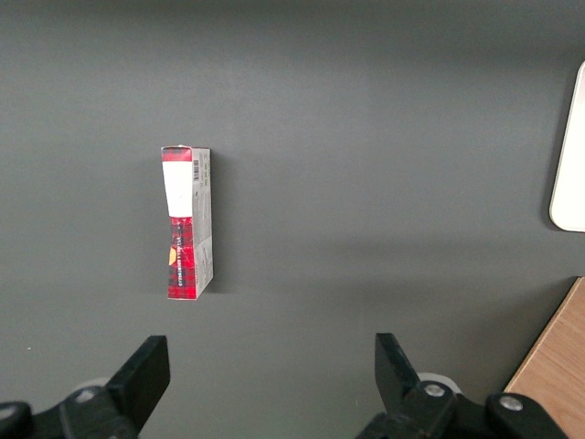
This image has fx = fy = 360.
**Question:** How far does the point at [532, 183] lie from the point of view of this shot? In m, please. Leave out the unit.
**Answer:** 0.535

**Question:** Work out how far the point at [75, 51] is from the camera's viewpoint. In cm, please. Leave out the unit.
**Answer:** 49.7

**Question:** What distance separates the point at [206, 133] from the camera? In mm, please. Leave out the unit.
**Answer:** 519

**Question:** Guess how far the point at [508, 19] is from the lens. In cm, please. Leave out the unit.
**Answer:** 48.5

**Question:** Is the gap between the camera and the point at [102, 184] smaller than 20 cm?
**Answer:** No

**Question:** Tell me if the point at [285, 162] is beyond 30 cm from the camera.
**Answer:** Yes

